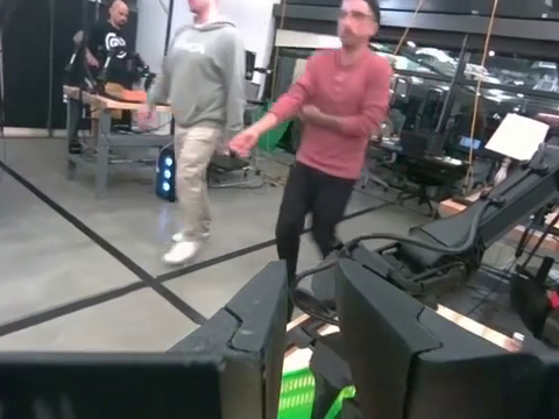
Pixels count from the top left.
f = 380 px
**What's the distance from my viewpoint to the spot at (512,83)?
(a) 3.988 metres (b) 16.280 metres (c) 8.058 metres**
a

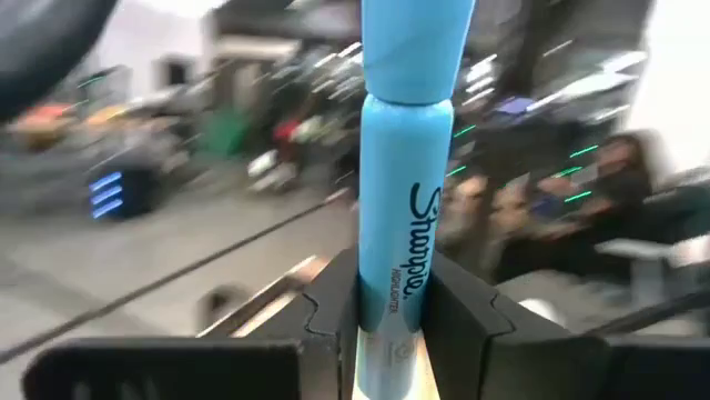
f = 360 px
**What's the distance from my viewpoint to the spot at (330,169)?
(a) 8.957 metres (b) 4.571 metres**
b

